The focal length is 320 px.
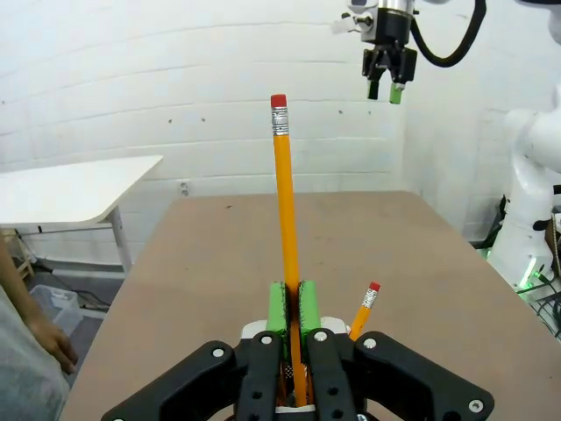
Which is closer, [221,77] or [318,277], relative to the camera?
[318,277]

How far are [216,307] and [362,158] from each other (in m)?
1.427

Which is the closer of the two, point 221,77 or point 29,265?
point 221,77

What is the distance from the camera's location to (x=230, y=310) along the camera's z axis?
38.5 cm

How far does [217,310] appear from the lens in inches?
15.24

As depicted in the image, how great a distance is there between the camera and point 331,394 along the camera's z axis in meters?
0.080

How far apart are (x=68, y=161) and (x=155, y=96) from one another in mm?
687

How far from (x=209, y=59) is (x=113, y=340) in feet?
4.648

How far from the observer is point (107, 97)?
1440mm

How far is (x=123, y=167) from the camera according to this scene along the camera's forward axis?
1.015m

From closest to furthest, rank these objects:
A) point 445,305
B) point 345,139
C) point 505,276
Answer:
point 445,305, point 505,276, point 345,139

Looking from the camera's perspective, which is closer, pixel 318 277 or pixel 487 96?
pixel 318 277

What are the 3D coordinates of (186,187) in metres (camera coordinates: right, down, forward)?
(-0.509, -0.148, 1.681)

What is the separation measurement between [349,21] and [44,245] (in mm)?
2320

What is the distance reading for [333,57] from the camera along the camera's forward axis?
1.421 m

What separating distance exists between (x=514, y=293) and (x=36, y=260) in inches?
103.53

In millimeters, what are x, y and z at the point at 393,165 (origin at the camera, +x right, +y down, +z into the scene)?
(628, -271, 1669)

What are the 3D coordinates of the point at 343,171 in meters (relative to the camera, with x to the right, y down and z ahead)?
(0.342, -0.231, 1.677)

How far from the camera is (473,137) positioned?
1.598 meters

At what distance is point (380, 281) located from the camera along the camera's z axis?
17.12 inches

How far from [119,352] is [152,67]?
4.864ft

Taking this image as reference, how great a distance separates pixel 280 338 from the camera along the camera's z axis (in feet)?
0.350

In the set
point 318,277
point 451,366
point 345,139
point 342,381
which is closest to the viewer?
point 342,381
